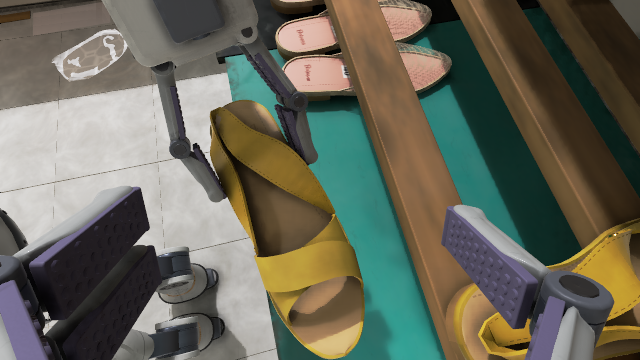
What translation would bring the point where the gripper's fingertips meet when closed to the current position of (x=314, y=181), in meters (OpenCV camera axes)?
(0.003, -0.020, 0.124)

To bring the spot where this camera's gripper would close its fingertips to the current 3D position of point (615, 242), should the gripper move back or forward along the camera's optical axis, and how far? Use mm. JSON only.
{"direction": "forward", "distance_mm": 55}

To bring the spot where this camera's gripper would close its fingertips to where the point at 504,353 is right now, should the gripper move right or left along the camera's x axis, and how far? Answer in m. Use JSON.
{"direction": "right", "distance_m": 0.107}

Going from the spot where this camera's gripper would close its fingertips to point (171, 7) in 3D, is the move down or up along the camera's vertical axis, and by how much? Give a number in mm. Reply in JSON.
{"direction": "up", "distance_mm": 115}

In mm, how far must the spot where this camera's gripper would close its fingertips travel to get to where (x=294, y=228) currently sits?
138

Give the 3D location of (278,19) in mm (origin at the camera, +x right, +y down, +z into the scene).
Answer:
(-67, -260, 509)

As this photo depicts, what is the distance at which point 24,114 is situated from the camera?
136.0 cm

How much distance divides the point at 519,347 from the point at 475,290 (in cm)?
3.8

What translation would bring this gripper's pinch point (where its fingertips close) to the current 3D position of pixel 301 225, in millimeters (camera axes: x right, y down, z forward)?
(-8, 18, 136)

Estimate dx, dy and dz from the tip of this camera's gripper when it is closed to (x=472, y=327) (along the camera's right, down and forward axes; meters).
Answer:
(0.100, 0.069, 0.060)

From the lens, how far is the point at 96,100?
4.594 feet

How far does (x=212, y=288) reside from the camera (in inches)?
45.06

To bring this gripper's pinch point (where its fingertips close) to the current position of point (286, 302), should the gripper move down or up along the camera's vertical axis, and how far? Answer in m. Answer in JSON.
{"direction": "down", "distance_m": 0.066}

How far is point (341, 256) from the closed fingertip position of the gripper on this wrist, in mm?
106

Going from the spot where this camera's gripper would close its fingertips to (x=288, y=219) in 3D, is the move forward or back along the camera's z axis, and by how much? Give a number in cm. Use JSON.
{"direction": "forward", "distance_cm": 13.7}

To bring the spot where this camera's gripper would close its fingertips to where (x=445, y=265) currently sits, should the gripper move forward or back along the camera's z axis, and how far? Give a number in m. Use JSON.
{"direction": "forward", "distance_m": 0.093}

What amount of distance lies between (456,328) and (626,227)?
0.516 feet

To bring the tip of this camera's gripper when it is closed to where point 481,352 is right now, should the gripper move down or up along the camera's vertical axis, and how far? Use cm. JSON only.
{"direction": "down", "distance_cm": 8.1}

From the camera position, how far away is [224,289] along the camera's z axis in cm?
114.5
